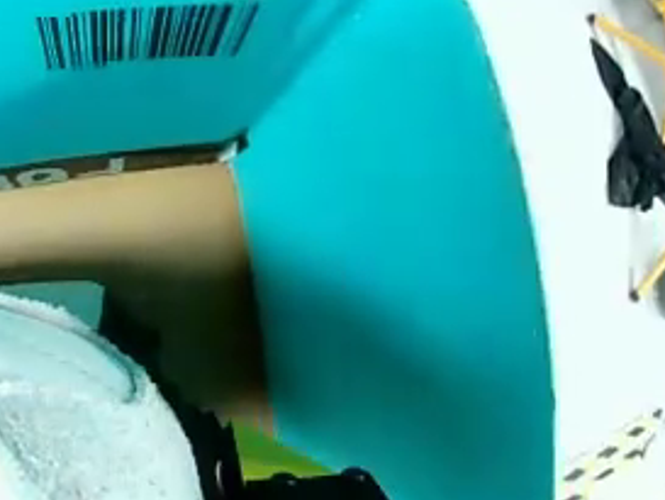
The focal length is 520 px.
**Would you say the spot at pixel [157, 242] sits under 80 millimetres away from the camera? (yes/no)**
No.

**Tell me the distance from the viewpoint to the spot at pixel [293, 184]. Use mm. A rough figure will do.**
About 150 millimetres.

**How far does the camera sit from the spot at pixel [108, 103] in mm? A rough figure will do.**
About 117 millimetres.

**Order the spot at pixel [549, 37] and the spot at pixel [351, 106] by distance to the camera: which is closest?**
The spot at pixel [351, 106].

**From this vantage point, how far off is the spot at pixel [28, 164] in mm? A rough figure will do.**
About 146 millimetres.

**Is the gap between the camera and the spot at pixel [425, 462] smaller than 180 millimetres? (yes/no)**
Yes.

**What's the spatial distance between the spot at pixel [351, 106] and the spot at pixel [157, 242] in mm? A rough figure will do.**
About 116 millimetres.

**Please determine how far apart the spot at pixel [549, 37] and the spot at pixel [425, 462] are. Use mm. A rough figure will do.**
About 305 millimetres.

